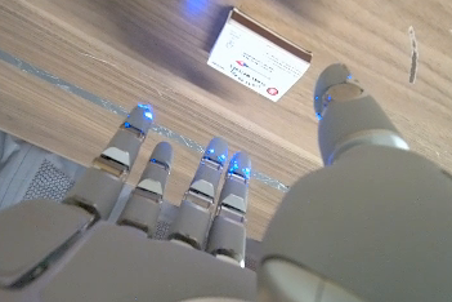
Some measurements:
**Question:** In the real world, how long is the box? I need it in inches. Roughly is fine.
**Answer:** 2 inches

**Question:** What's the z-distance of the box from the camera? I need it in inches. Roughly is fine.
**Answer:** 7 inches

